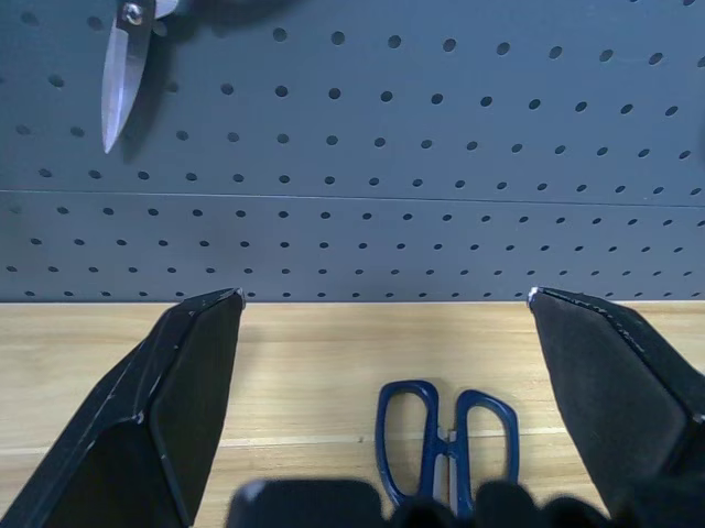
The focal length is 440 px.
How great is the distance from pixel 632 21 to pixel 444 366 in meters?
0.208

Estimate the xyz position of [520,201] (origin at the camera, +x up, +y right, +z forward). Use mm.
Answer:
(38, 100, 257)

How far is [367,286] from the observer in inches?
12.11

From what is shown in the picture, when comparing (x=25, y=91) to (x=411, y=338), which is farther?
(x=411, y=338)

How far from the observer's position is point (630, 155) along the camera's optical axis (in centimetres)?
23.8

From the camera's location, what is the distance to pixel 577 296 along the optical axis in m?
0.091

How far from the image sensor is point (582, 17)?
183 mm

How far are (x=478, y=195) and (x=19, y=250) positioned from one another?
27.8 cm

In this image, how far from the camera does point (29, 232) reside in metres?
0.251

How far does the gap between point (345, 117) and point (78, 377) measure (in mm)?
221

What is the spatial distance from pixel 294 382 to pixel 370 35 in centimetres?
19.6

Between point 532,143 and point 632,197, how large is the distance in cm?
8.5

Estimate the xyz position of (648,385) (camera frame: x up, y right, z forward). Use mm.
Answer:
(-19, 46, 67)

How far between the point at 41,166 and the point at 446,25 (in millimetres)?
207

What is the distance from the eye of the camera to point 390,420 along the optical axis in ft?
0.840

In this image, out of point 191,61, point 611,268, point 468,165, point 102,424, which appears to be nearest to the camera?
point 102,424

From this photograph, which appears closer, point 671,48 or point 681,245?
point 671,48

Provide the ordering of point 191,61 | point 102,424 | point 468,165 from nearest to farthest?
point 102,424
point 191,61
point 468,165

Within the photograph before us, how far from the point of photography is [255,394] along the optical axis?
0.860 ft

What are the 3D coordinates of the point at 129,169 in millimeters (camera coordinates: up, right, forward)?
(50, -115, 223)

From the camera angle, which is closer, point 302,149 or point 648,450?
point 648,450

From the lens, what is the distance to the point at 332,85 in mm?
198

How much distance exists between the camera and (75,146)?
0.691ft
